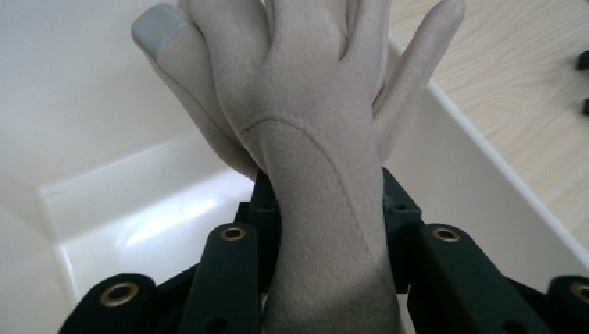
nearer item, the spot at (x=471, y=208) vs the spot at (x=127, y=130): spot at (x=127, y=130)
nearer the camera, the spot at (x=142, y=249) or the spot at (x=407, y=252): spot at (x=407, y=252)
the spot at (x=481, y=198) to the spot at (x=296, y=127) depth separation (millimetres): 203
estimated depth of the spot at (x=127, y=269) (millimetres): 217
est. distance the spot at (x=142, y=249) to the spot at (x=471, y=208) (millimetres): 289
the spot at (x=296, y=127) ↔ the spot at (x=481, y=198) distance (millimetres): 275
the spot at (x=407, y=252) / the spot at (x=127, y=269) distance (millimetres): 212
